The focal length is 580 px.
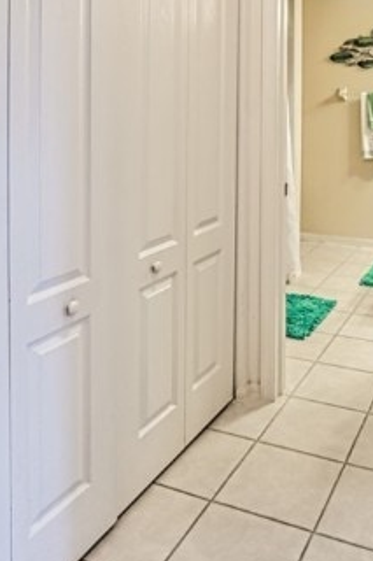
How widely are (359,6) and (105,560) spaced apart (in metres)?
4.86

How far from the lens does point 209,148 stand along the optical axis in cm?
231

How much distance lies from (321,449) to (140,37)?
5.59ft

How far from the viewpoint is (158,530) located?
2041 millimetres

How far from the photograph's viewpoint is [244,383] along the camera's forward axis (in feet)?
9.28

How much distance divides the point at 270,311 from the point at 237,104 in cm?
95

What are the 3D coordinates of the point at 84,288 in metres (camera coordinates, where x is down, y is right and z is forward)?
(0.01, -0.29, 1.76)

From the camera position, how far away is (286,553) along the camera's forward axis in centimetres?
190

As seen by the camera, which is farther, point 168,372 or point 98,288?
point 168,372

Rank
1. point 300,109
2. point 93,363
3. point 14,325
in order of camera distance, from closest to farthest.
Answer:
point 14,325
point 93,363
point 300,109

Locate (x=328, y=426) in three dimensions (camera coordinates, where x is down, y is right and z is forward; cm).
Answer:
(60, 61, 256)

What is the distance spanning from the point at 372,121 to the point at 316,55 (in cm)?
88

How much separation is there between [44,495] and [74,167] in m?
0.89

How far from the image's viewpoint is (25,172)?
1509mm

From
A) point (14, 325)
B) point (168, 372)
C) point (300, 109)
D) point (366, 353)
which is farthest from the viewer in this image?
point (300, 109)

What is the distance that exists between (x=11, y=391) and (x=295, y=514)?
1.05 metres

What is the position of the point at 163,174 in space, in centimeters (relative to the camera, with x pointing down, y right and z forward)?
(-39, -8, 206)

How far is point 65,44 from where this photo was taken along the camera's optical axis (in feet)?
5.04

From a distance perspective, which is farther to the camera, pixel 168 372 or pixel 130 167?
pixel 168 372

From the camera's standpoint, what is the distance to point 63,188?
1632mm

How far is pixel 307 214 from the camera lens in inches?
225

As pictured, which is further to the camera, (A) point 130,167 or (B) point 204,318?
(B) point 204,318

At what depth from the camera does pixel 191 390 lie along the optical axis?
2.44 meters
